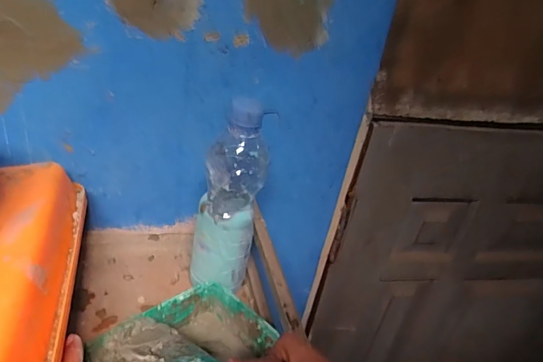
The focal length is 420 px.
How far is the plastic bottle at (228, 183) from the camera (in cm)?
44.8
